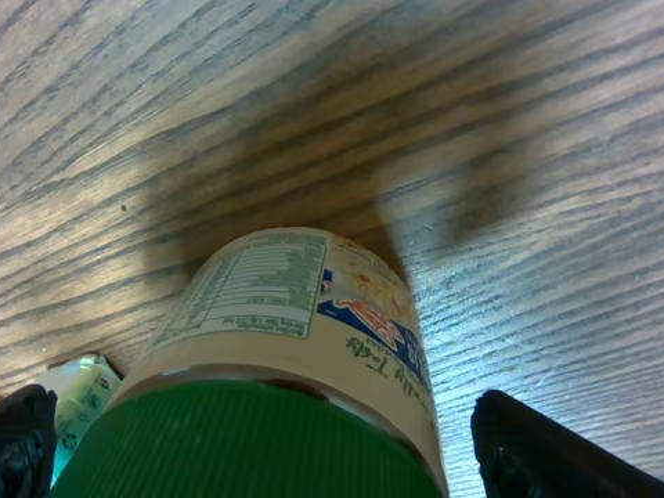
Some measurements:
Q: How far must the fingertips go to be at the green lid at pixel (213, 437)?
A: 3.5 centimetres
